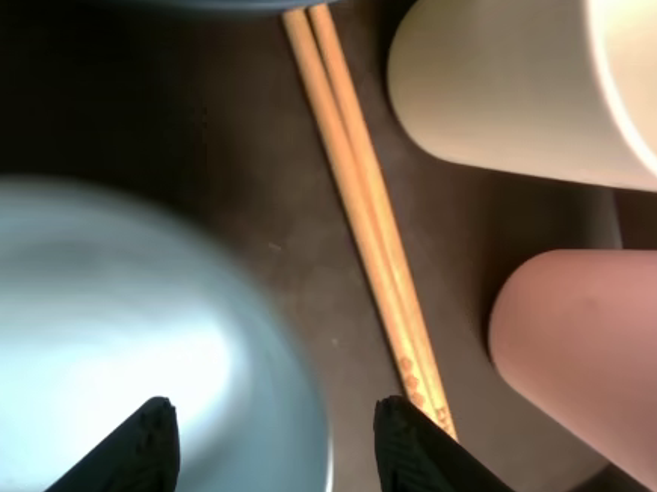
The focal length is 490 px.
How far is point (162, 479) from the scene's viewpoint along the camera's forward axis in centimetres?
8.2

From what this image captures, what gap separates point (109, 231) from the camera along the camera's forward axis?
123 mm

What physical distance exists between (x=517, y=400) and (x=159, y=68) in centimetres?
17.9

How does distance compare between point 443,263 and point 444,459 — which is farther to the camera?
point 443,263

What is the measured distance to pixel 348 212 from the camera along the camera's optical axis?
15.7 cm

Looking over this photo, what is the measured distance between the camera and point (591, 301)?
0.149 m

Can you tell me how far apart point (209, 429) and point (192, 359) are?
0.022 m

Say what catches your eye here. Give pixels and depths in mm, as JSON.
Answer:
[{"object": "light blue bowl", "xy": [12, 338], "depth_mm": 121}, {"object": "chopsticks", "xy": [367, 234], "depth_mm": 157}]

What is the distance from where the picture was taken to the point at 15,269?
0.385 feet

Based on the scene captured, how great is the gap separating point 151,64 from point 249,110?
31 millimetres

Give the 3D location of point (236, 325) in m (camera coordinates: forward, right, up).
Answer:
(0.142, -0.027, -0.023)

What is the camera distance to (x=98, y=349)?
13.1 centimetres

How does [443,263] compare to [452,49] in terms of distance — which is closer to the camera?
[452,49]

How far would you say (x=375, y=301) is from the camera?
0.170 m

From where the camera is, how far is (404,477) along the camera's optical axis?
77mm

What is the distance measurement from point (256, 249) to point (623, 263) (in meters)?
0.109

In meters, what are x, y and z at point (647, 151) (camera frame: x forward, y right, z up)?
(0.091, 0.055, 0.016)

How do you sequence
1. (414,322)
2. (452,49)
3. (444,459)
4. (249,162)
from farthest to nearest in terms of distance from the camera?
(414,322) → (249,162) → (452,49) → (444,459)
